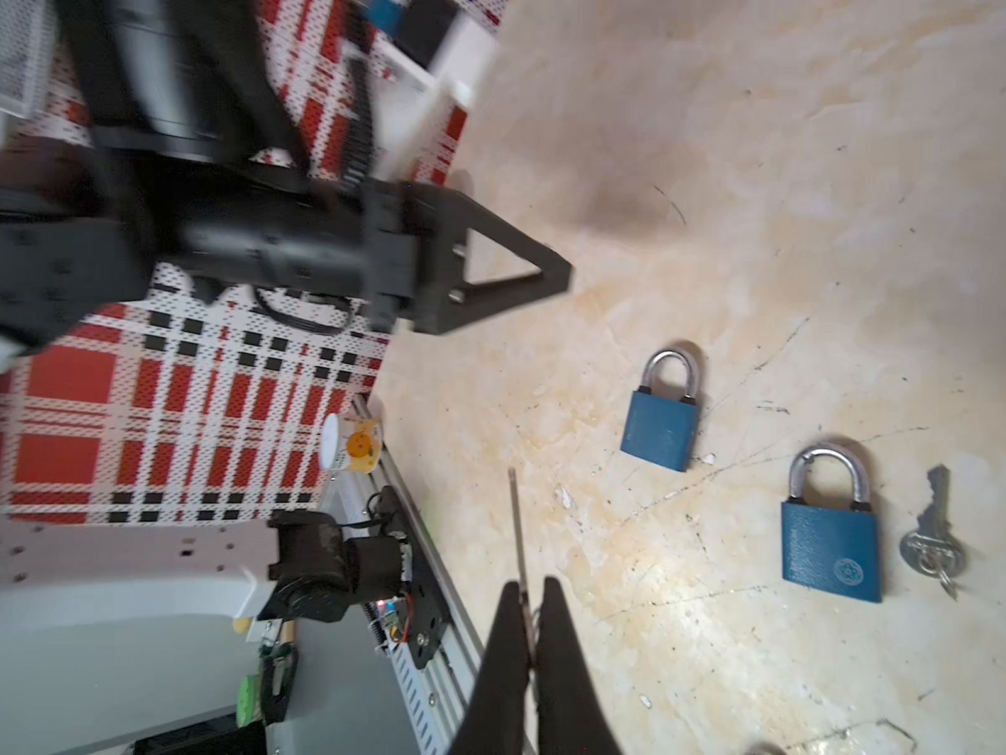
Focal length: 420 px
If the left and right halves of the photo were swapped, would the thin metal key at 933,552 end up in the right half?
no

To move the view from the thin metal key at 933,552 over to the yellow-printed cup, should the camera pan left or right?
left

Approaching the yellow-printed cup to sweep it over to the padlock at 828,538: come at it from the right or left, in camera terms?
left

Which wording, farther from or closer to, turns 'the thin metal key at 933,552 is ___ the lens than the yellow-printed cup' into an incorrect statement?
farther from

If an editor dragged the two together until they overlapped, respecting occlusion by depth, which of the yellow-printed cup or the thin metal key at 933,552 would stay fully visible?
the thin metal key

